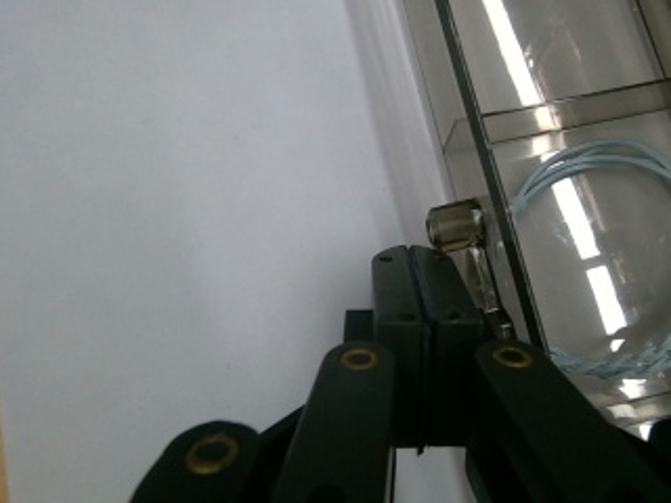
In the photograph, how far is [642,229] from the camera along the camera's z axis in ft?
0.320

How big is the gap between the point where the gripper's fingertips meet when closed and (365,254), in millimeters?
12

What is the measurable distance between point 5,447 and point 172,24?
0.366ft

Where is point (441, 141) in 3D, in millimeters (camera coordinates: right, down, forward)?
(25, -26, 105)

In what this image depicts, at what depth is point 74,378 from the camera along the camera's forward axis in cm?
11.0

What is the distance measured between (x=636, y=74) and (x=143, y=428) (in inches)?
6.16

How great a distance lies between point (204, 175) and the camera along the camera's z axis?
0.389ft

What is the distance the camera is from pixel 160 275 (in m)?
0.114

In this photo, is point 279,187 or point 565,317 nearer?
point 565,317

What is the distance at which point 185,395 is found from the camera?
108mm

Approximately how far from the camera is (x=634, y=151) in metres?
0.103

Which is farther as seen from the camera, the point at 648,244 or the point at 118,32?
the point at 118,32

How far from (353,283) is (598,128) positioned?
70mm

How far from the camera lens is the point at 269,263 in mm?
114

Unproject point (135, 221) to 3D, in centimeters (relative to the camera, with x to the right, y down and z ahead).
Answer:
(-4.9, -0.8, 11.6)

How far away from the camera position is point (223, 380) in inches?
4.27

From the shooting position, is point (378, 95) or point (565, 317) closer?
point (565, 317)

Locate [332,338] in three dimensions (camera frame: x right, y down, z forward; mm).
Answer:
(-1, 21, 109)

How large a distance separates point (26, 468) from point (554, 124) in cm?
14.4

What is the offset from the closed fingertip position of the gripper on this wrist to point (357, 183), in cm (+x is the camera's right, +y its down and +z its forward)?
(-1.2, -2.4, 0.6)

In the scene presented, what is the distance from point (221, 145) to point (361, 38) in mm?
49

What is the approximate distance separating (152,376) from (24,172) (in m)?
0.061

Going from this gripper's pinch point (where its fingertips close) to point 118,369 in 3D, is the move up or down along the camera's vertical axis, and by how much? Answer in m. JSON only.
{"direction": "down", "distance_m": 0.021}

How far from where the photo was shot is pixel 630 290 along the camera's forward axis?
0.095 m

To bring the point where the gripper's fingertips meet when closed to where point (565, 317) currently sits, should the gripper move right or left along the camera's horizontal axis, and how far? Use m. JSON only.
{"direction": "right", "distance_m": 0.033}
